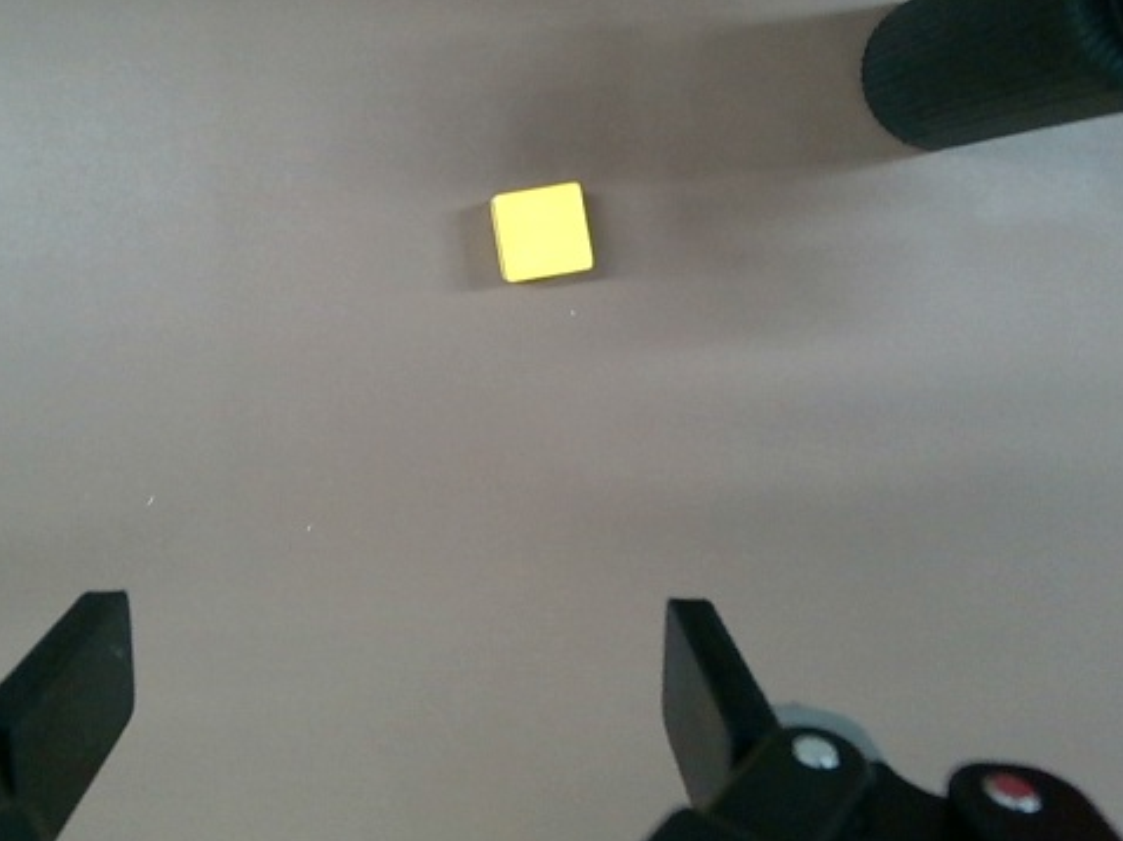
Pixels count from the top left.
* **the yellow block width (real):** 52 millimetres
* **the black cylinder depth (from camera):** 384 millimetres
